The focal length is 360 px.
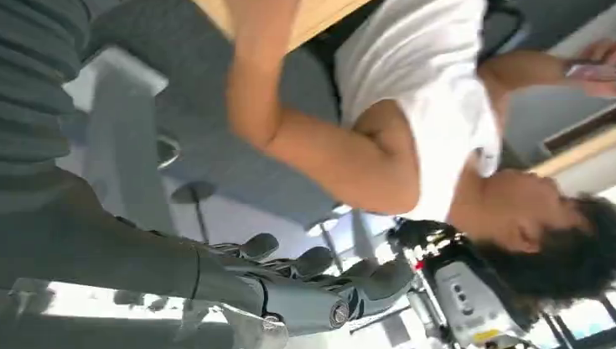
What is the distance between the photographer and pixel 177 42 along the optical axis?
4.470 feet

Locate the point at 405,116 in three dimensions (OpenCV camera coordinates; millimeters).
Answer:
(180, -108, 672)

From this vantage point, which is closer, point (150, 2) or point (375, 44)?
point (375, 44)

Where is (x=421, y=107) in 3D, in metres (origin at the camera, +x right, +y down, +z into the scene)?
(0.212, -0.124, 0.676)

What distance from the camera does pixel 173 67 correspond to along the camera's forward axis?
57.33 inches

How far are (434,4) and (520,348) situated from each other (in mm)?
1550

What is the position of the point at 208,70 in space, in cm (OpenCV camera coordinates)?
(-42.3, -44.2, 154.2)

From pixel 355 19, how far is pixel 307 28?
8.27 inches

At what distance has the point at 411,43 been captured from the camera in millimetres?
698

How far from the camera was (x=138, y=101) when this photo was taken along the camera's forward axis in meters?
1.349

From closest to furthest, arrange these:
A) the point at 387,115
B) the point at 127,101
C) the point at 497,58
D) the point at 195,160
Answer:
the point at 387,115, the point at 497,58, the point at 127,101, the point at 195,160

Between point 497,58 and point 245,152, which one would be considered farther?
point 245,152

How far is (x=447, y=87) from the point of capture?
0.697m

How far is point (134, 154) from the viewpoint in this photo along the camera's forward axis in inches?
48.48

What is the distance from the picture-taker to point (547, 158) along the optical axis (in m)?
2.179

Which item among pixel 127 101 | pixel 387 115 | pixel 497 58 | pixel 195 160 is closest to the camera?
pixel 387 115

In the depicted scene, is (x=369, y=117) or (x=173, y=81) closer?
(x=369, y=117)

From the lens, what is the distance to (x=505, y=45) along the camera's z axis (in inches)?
39.82

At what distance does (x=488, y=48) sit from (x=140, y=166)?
3.755ft

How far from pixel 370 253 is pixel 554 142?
70.97 inches

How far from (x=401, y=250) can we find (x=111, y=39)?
5.265 ft

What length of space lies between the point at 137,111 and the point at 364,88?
3.159ft

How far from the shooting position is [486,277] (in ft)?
5.097
